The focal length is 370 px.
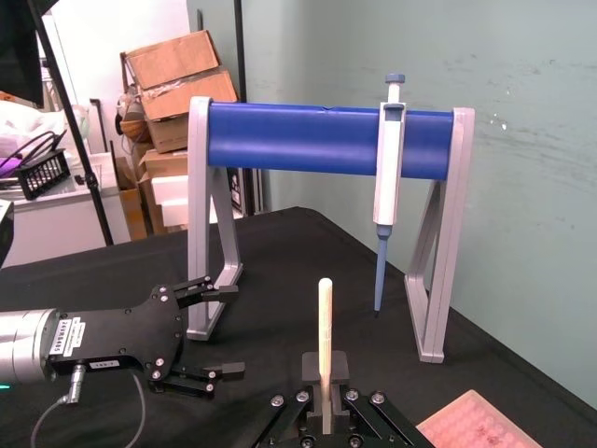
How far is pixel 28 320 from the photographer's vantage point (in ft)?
0.916

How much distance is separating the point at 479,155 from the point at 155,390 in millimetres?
698

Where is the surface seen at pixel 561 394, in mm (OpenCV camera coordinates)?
(278, 177, 391)

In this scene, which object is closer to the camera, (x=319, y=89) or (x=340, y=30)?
(x=340, y=30)

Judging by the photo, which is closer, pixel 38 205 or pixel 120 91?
pixel 38 205

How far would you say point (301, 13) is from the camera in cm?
115.6

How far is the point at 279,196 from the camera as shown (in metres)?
1.638

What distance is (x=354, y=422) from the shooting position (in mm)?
143

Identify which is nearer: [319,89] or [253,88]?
[319,89]

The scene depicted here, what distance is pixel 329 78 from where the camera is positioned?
110.4 cm

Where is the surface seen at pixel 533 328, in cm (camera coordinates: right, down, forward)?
(45.1, 19.2, 71.1)

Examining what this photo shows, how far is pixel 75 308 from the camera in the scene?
1.659 feet

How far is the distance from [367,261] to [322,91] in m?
0.724

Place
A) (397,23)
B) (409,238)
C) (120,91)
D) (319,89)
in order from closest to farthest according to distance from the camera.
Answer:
(397,23) < (409,238) < (319,89) < (120,91)

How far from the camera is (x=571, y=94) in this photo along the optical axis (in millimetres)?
566

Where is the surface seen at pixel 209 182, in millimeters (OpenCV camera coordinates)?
(-104, -54, 414)

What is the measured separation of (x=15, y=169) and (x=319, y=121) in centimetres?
93.7

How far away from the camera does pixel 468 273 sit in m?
0.818

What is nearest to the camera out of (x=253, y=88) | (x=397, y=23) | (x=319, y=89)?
(x=397, y=23)

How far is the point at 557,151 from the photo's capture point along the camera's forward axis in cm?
60.1

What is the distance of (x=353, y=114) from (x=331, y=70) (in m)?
0.790

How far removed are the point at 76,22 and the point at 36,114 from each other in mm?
1148

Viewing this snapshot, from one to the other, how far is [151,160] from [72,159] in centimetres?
41.8
